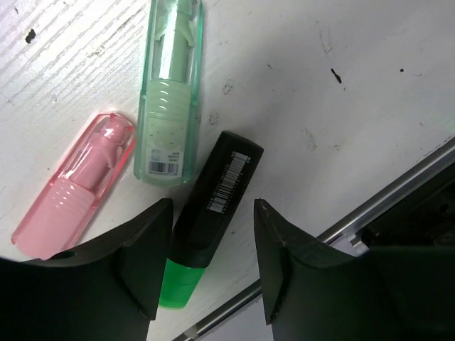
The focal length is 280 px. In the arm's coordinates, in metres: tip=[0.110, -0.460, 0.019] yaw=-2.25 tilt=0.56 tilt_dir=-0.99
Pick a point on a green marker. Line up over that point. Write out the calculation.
Green marker: at (168, 122)
Going straight down, the gripper lands at: (212, 204)
Offset right in the image ~ -0.019 m
Offset up in the image ~ 0.046 m
Image right, in the arm's axes = (cos(yaw), sin(yaw)) = (cos(-2.25), sin(-2.25)) = (-0.628, -0.778)
Image up, in the arm's axes = (-sin(yaw), cos(yaw)) = (0.778, -0.628)
Move = offset right * image right + offset up * image up = -0.019 * (-0.628, -0.778) + 0.046 * (0.778, -0.628) = (0.048, -0.014) m
New position = tip + move = (0.110, -0.460) + (0.048, -0.014) = (0.158, -0.474) m
Distance to move = sqrt(0.048**2 + (-0.014)**2) = 0.050 m
Lined up to begin with (within 0.02 m)? 0.050 >= 0.02, so no
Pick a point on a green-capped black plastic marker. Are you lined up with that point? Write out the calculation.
Green-capped black plastic marker: at (228, 170)
Going straight down, the gripper lands at: (212, 204)
Offset right in the image ~ 0.007 m
Offset up in the image ~ 0.023 m
Image right, in the arm's axes = (cos(yaw), sin(yaw)) = (cos(-2.25), sin(-2.25)) = (-0.628, -0.778)
Image up, in the arm's axes = (-sin(yaw), cos(yaw)) = (0.778, -0.628)
Move = offset right * image right + offset up * image up = 0.007 * (-0.628, -0.778) + 0.023 * (0.778, -0.628) = (0.013, -0.020) m
New position = tip + move = (0.110, -0.460) + (0.013, -0.020) = (0.123, -0.480) m
Distance to move = sqrt(0.013**2 + (-0.020)**2) = 0.024 m
Lined up (within 0.02 m)? 0.024 >= 0.02, so no
